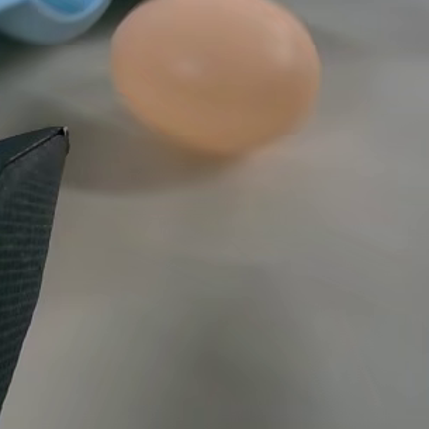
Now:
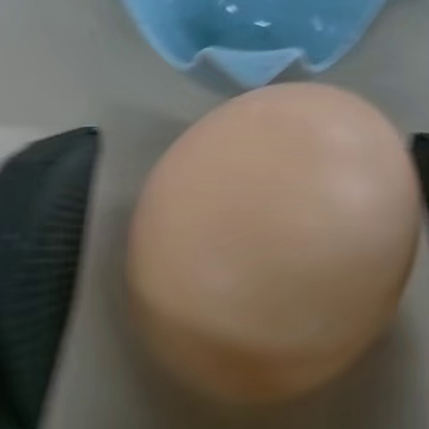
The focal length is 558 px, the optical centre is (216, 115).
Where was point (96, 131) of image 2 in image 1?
on the gripper
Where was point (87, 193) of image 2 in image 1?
on the gripper
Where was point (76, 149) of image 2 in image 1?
on the gripper
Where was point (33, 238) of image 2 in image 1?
on the gripper
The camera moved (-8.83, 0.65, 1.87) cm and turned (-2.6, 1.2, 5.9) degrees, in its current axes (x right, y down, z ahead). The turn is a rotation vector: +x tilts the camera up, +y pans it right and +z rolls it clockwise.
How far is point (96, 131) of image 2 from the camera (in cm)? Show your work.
Match in image 1: it moves with the camera, so can't triangulate
Depth: about 9.6 cm
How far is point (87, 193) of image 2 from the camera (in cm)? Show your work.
Match in image 1: it moves with the camera, so can't triangulate
Depth: about 8.7 cm
